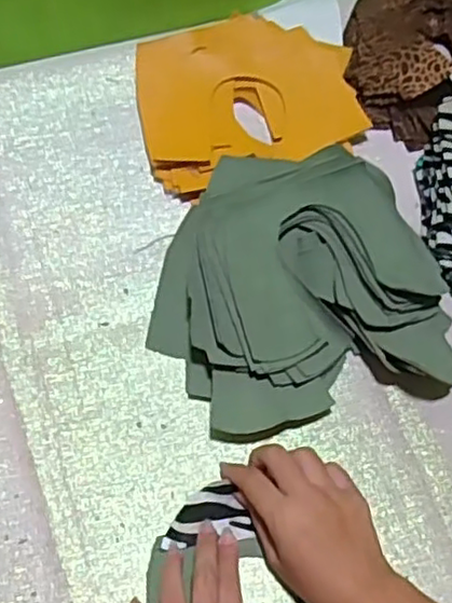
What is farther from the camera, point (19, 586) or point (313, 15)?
point (313, 15)

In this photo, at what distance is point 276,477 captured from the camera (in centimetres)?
44.8

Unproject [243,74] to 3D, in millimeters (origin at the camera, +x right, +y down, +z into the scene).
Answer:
(15, -196, 626)

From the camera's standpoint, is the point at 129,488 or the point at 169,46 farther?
the point at 169,46

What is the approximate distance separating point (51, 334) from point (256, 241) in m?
0.17

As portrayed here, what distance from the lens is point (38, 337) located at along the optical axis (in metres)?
0.53

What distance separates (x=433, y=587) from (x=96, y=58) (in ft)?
1.68

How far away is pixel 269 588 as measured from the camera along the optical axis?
459mm

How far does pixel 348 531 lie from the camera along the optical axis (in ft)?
1.41

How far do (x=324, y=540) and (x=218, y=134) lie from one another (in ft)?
1.11

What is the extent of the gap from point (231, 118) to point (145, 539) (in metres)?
0.35

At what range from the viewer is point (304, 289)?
515 mm

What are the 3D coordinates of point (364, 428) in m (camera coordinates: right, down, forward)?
(0.102, 0.094, 0.512)

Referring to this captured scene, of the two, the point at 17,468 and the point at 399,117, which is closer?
the point at 17,468

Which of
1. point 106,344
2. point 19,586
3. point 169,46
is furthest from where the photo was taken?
point 169,46

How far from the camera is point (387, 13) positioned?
2.125ft

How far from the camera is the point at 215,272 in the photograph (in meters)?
0.51

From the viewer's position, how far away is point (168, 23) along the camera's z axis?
0.66 metres

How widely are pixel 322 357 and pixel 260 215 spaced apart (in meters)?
0.11

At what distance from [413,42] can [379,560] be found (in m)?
0.43

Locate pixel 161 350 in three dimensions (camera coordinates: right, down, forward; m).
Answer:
(-0.049, 0.037, 0.532)

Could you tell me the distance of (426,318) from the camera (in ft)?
1.74

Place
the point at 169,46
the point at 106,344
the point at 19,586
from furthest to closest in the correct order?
the point at 169,46
the point at 106,344
the point at 19,586
